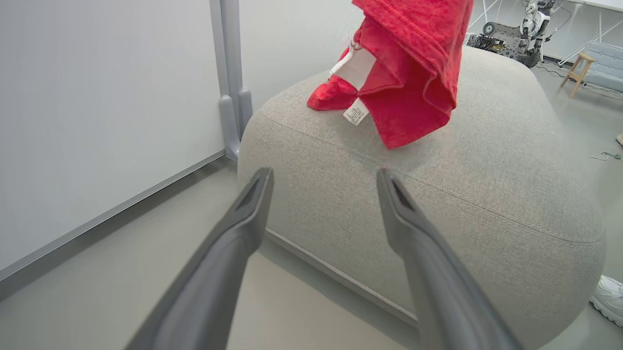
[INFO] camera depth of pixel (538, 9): 188.9 centimeters
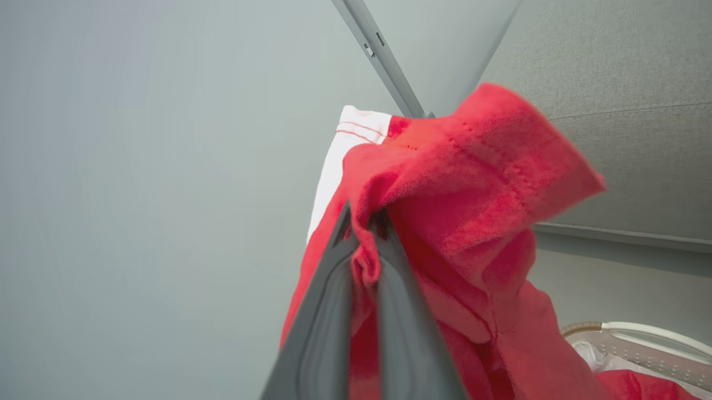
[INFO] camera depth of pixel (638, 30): 34.7 centimeters
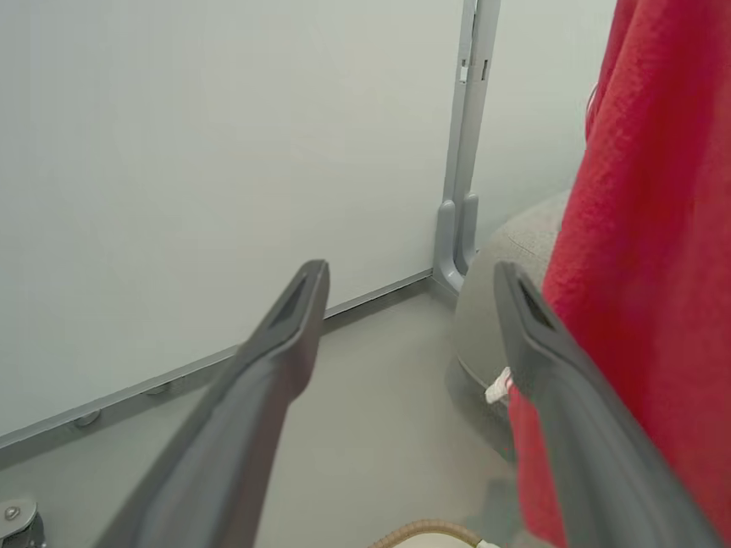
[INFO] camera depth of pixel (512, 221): 56.8 centimeters
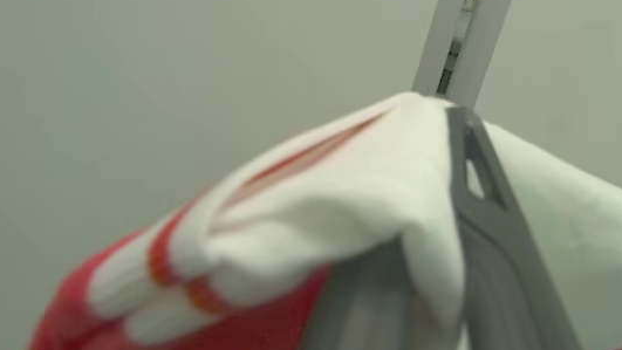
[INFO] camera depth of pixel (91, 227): 70.6 centimeters
